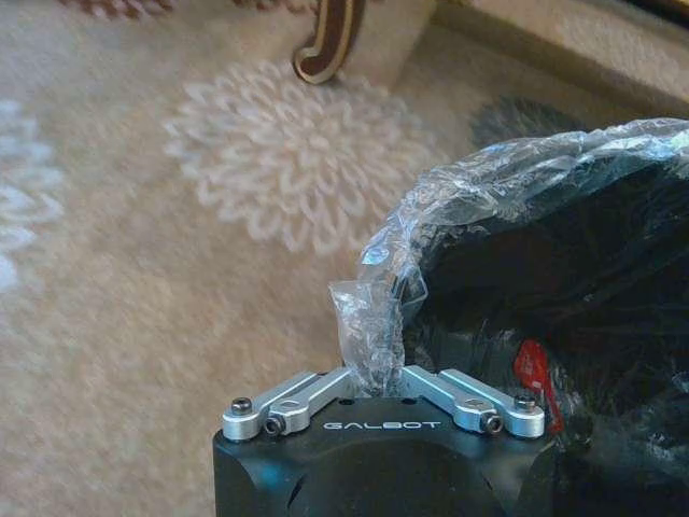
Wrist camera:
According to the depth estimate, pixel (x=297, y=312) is 504 mm from the camera.
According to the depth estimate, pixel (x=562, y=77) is 1036 mm from the camera.
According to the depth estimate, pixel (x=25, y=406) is 383 mm from the camera.
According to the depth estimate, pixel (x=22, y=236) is 470 mm from the camera.
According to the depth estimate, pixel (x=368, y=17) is 961 mm from the camera.
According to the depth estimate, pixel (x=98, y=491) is 362 mm from the camera.
